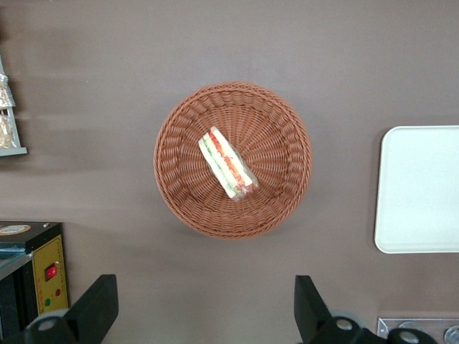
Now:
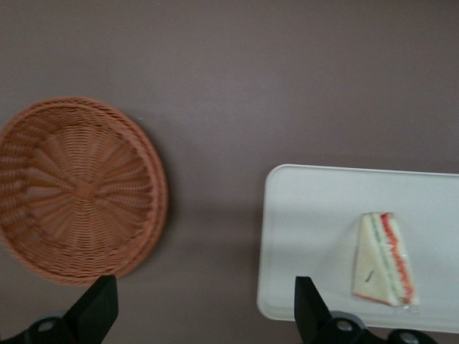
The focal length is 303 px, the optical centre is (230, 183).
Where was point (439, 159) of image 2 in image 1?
out of view
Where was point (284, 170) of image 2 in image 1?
[396, 131]
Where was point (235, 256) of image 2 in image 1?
[355, 206]
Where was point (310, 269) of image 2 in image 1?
[415, 212]
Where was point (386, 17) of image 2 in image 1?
out of view
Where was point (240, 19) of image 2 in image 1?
[359, 4]
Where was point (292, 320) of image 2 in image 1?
[403, 253]
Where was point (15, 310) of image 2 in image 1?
[171, 266]
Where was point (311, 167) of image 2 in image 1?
[418, 127]
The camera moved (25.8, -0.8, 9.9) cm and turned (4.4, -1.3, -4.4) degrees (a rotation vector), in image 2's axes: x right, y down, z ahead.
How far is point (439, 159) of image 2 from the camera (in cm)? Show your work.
Match in image 1: out of view, so can't triangulate
Depth ≈ 47.6 cm
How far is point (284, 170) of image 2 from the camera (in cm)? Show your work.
Match in image 1: (396, 131)
Lens distortion: small
With the camera's turn undone = (396, 131) rotated by (-4.4, 1.3, 4.4) degrees = (406, 167)
Disparity in x = 406 − 284 = 122 px
Pixels from centre = 406 − 230 = 176 px
Depth = (focal length × move right − pixels from centre × move ahead) ÷ disparity = (303 × 25.8 − 176 × 9.9) ÷ 122 = (7817.4 − 1742.4) ÷ 122 = 6075 ÷ 122 = 49.8 cm
